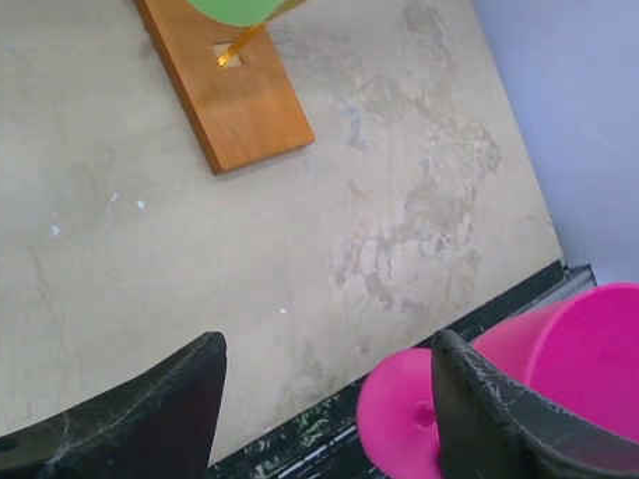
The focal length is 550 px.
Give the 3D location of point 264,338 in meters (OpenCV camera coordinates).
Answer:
(-0.051, 0.094, 0.519)

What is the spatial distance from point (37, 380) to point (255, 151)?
0.886ft

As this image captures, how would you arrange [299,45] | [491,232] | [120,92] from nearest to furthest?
[120,92], [299,45], [491,232]

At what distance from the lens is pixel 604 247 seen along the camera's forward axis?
84.0cm

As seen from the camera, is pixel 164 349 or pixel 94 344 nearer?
pixel 94 344

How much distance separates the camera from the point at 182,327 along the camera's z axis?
0.476m

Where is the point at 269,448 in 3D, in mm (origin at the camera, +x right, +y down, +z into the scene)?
(-46, 192, 497)

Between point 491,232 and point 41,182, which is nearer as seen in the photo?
point 41,182

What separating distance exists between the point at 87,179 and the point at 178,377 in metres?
0.397

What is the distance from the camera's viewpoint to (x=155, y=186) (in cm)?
49.2

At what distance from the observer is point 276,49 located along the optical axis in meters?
0.578

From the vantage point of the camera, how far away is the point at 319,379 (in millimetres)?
543

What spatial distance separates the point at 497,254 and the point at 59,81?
1.863 ft

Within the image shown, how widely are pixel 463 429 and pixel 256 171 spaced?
0.477m

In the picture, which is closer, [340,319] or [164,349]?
[164,349]

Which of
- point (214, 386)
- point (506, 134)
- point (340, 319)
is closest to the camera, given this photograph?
point (214, 386)

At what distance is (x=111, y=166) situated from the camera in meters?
0.473

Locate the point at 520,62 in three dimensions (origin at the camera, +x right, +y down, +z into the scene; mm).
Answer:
(327, -288, 865)

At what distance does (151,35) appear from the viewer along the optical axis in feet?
1.698

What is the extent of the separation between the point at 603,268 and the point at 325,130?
539 millimetres

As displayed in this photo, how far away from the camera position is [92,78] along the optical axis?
48.2 cm

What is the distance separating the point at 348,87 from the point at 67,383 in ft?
1.443

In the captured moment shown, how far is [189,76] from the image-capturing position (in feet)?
1.682
